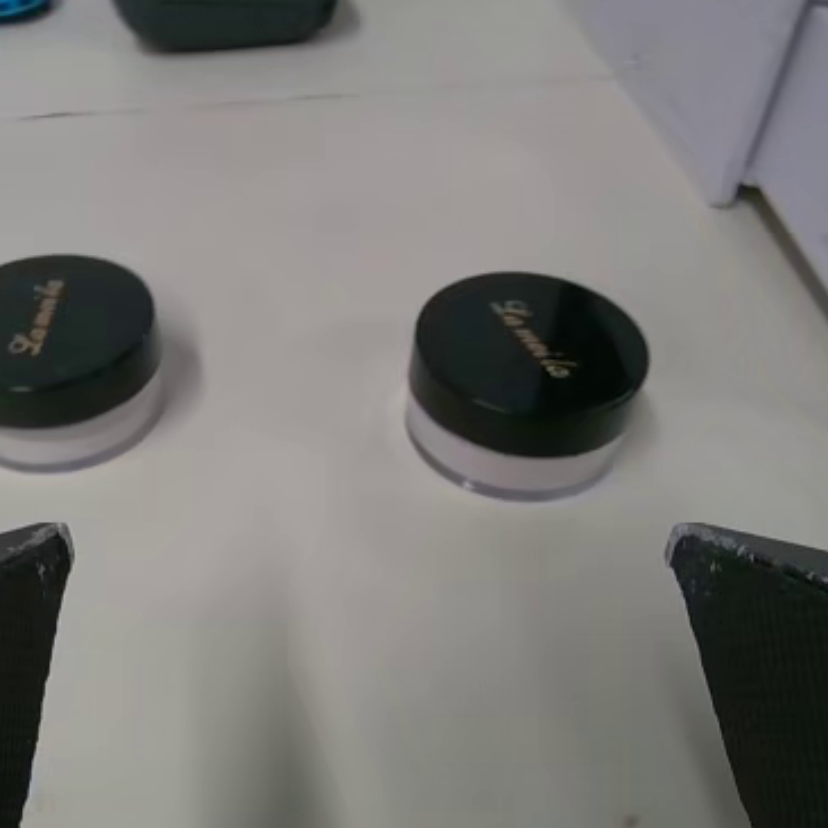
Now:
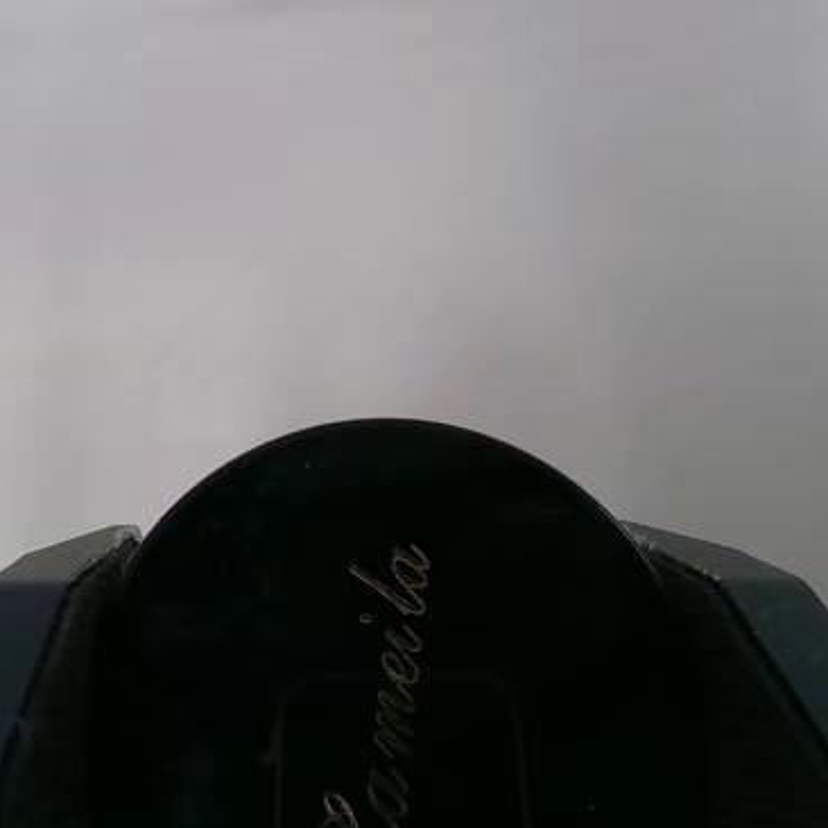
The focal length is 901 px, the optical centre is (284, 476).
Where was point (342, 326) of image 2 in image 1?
[74, 216]
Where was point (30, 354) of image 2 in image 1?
out of view
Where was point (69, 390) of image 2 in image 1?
out of view
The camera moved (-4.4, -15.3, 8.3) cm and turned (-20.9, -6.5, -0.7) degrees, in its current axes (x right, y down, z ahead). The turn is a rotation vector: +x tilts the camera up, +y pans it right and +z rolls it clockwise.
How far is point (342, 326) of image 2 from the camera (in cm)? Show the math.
Match in image 1: (74, 216)
Lens distortion: small
Without the rotation = (74, 216) rotated by (20.9, 6.5, 0.7) degrees = (156, -194)
Parallax in y = -194 − 326 = -520 px
Pixels from centre = -194 − 476 = -670 px
Depth = (focal length × move down − pixels from centre × move ahead) ÷ parallax = (901 × (-15.3) − (-670) × 8.3) ÷ (-520) = (-13785.3 − (-5561)) ÷ (-520) = -8224.3 ÷ (-520) = 15.8 cm
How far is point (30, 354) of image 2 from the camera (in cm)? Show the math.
Match in image 1: out of view, so can't triangulate
Estimated depth ≈ 16.2 cm
